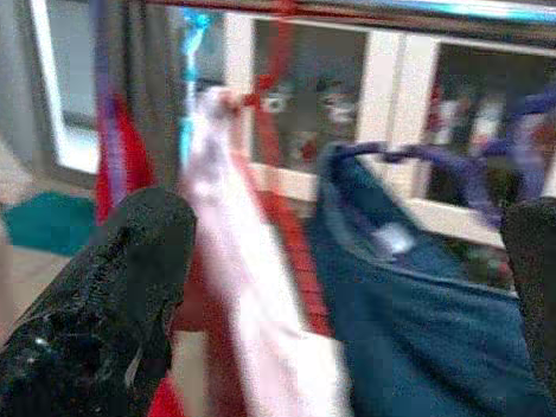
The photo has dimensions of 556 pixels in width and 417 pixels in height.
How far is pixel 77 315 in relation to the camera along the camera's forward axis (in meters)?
0.065

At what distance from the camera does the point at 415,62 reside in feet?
2.741

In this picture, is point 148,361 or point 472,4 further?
point 472,4

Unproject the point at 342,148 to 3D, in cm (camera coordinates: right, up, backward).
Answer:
(4.5, 4.2, -33.3)

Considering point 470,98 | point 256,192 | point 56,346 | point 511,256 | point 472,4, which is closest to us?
point 56,346

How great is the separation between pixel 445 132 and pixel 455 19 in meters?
0.747

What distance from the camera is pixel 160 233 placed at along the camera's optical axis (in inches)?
3.37

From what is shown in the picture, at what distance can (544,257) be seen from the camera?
0.084 metres

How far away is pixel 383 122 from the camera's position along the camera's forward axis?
910 mm

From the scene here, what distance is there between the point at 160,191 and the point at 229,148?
0.213 metres

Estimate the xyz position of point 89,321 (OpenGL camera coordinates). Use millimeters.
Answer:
(-24, -15, -66)

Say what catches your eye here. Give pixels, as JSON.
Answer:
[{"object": "purple hanger", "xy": [475, 171]}, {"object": "blue garment", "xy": [435, 342]}]

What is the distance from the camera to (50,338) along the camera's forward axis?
6.2 cm

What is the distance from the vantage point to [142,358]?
7.4 cm

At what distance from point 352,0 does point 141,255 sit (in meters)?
0.162

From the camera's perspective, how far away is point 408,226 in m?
0.317

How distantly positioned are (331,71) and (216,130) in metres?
0.666

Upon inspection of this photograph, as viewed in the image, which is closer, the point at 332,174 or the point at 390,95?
the point at 332,174
